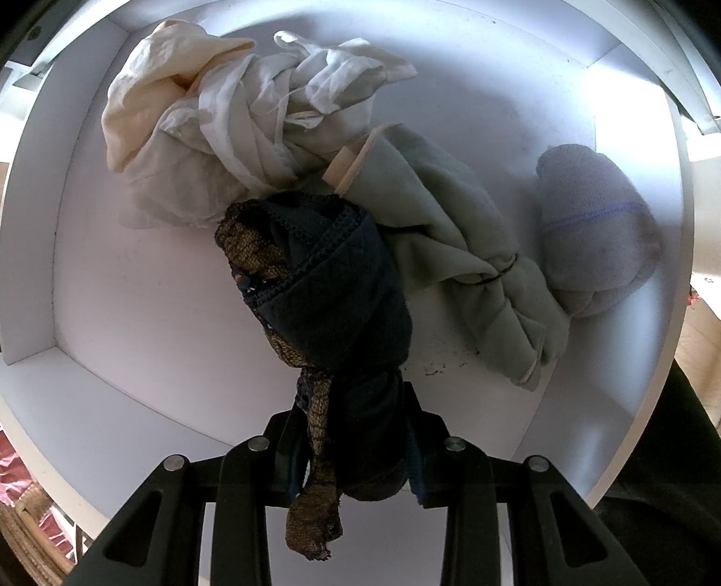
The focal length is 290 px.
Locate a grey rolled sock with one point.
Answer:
(590, 235)

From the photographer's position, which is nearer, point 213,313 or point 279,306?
point 279,306

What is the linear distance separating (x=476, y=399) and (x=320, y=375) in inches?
5.10

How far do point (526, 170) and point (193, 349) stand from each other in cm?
25.5

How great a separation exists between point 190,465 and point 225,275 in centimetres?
12.3

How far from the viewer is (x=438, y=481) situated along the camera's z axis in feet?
0.204

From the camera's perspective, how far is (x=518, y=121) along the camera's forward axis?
0.501ft

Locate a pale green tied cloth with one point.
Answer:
(460, 249)

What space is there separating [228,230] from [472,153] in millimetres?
152

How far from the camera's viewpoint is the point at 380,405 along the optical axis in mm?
86

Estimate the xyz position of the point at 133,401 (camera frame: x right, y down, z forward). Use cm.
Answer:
(-19.1, 8.8, 17.0)

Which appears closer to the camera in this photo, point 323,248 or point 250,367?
point 323,248

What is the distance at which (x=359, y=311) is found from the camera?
0.081 m

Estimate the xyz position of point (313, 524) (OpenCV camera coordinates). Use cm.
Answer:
(-1.6, 8.2, 7.6)

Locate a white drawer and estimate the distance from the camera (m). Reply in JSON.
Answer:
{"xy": [129, 324], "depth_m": 0.167}

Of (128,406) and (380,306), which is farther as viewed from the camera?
(128,406)

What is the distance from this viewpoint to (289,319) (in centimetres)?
7.5

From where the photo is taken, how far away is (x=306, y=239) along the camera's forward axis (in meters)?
0.075

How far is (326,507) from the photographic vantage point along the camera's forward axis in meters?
0.080

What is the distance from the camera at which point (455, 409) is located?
169mm
